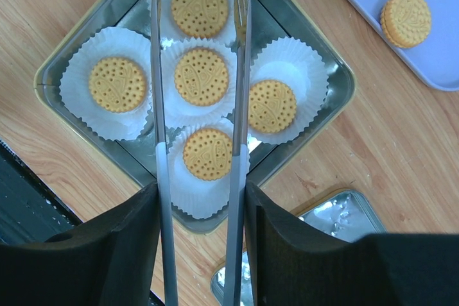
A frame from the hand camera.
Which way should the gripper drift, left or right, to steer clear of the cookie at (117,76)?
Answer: right
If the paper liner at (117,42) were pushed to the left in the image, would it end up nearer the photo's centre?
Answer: no
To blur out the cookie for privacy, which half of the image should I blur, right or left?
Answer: left
